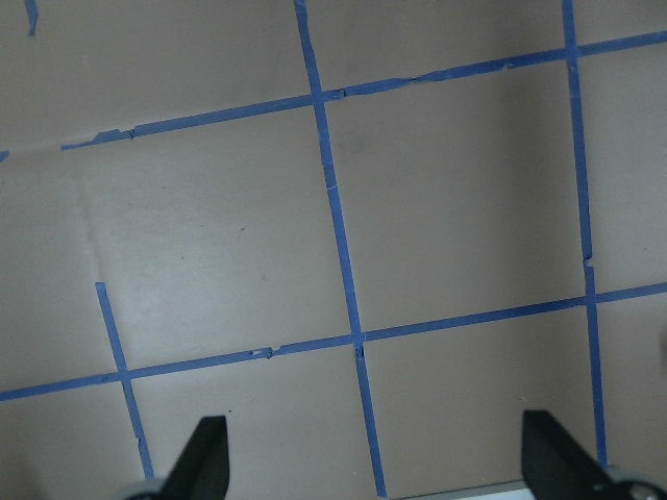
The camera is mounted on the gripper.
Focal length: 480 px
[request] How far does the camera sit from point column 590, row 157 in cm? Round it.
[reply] The camera depth at point column 590, row 157 is 46 centimeters.
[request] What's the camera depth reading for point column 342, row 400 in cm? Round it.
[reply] From the look of it, point column 342, row 400 is 51 centimeters from the camera.
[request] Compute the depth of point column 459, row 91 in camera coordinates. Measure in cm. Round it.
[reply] Point column 459, row 91 has a depth from the camera of 45 centimeters.
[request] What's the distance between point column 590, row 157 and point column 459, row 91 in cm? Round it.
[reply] Point column 590, row 157 and point column 459, row 91 are 14 centimeters apart.
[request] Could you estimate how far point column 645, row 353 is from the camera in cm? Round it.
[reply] Measured from the camera, point column 645, row 353 is 50 centimeters away.
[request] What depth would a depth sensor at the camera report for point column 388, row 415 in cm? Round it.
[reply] Point column 388, row 415 has a depth from the camera of 52 centimeters.
